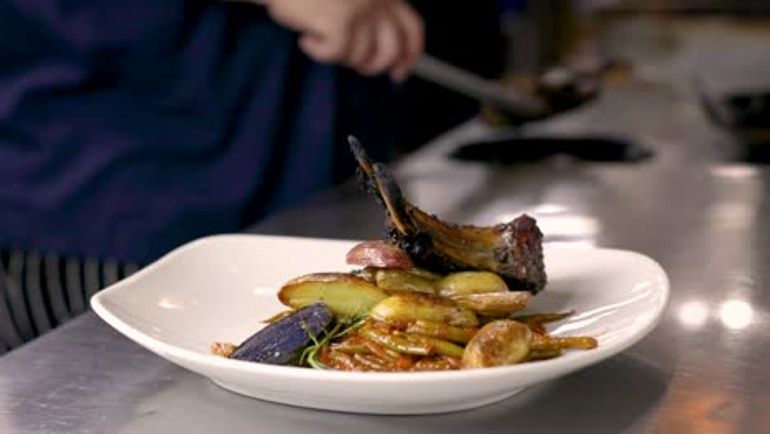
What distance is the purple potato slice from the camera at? 81.4 centimetres
